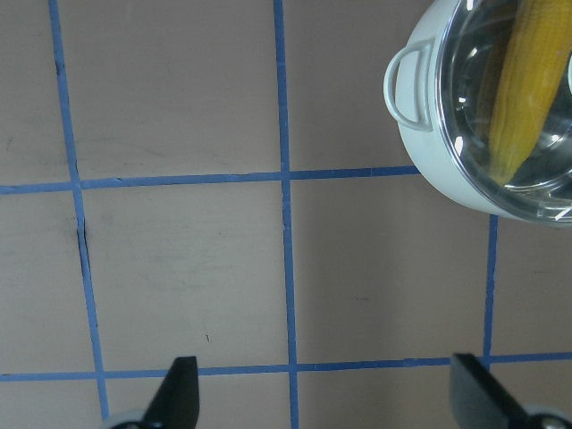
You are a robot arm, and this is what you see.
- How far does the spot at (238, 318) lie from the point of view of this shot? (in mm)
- I'd say 501 millimeters.
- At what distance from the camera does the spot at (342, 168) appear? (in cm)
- Estimated at 47.0 centimeters.
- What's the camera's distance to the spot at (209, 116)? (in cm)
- The spot at (209, 116) sits about 46.0 centimeters away.
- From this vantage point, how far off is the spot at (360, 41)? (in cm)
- Its depth is about 44.6 centimeters.
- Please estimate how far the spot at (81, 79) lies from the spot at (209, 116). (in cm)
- Looks like 14.5 centimeters.
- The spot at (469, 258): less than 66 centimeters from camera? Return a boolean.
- True
